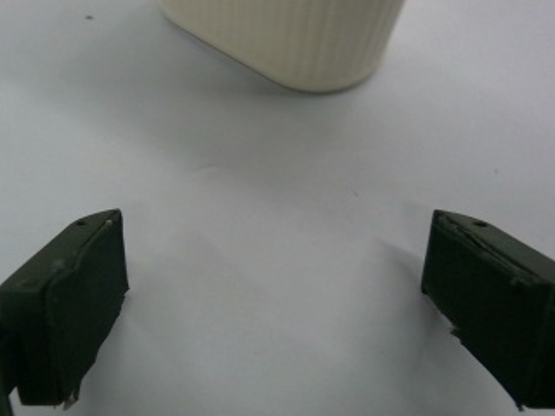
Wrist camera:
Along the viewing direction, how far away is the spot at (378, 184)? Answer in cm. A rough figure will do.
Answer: 12 cm.
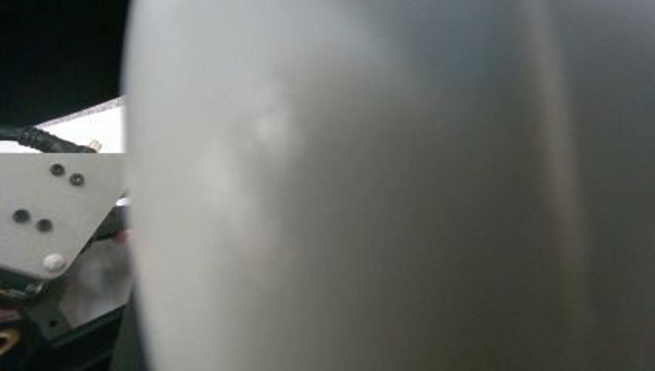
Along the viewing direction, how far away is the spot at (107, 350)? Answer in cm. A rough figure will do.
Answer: 17 cm.
